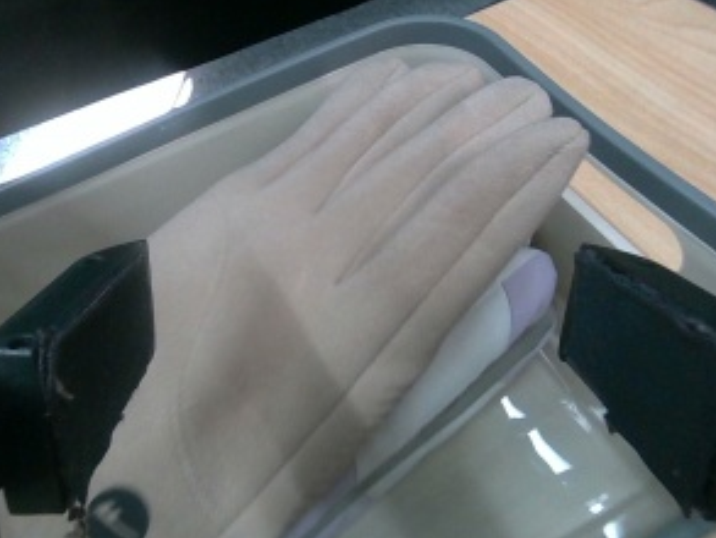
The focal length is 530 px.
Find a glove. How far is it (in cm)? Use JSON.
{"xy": [428, 152], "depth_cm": 16.6}
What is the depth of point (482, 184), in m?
0.151
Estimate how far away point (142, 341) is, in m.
0.089
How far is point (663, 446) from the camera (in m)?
0.072
